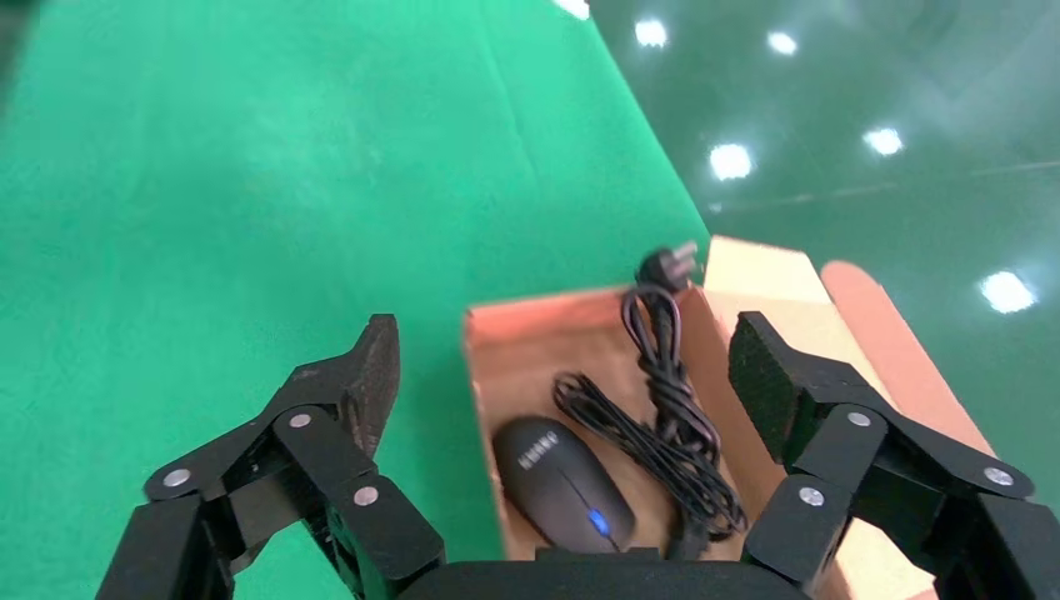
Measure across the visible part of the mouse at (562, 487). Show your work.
Actual size ~ 5.6 cm
Opposite edges: (529, 519), (595, 457)
Apparent size = sqrt((595 - 529)**2 + (519 - 457)**2) = 91 px
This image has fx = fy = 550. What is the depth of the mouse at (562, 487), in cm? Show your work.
Distance = focal length * actual size / apparent size = 550 * 5.6 / 91 = 33.8 cm
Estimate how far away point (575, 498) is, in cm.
32.9
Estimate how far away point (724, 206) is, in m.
0.560
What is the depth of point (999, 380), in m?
0.498
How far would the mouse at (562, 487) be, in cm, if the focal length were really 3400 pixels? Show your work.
Distance = focal length * actual size / apparent size = 3400 * 5.6 / 91 = 209.2 cm
